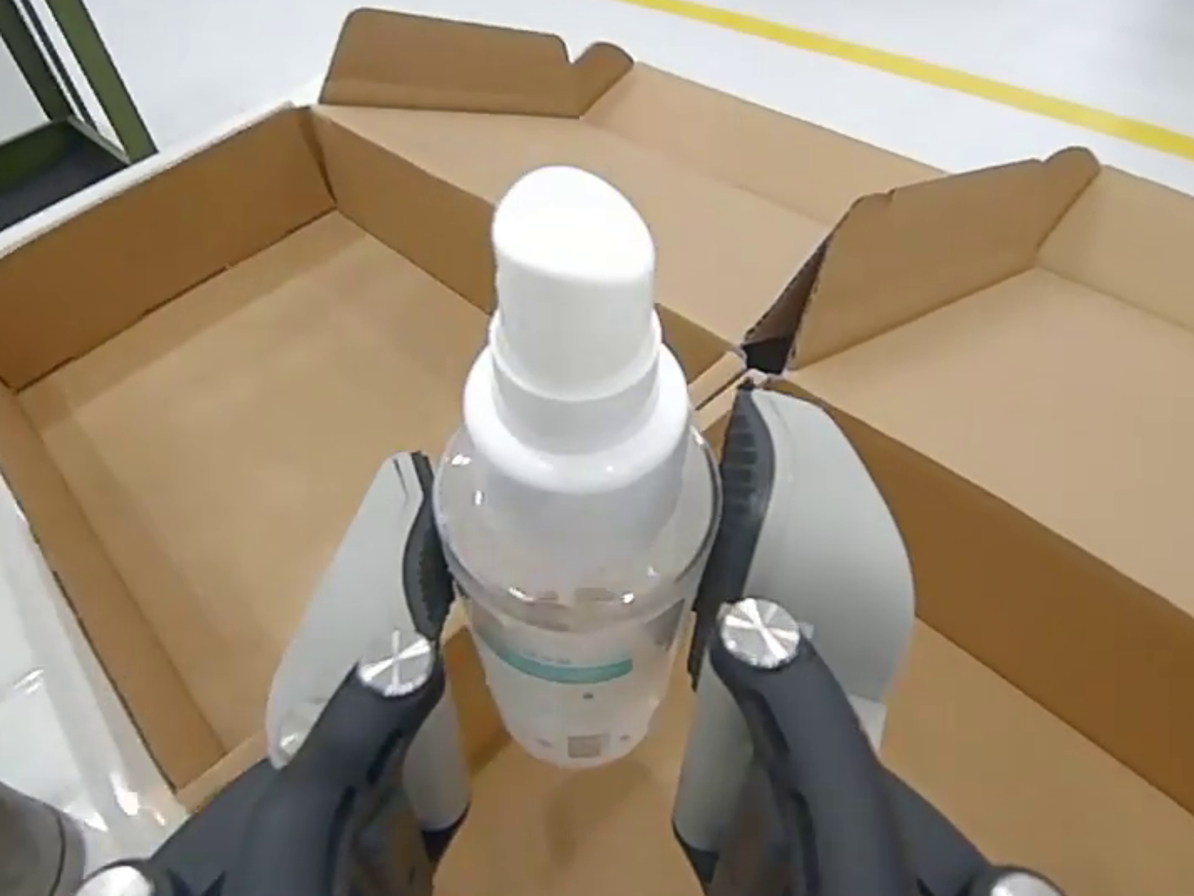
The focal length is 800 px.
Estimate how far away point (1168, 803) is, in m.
0.223
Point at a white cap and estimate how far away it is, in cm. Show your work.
Position in the image: (576, 401)
Edge pixels: (563, 490), (612, 186)
Apparent size = sqrt((612 - 563)**2 + (490 - 186)**2) = 308 px
Physical size ~ 3.3 cm
Distance from the camera = focal length * physical size / apparent size = 800 * 3.3 / 308 = 8.6 cm
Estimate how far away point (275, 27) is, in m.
2.338
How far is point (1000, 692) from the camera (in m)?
0.251
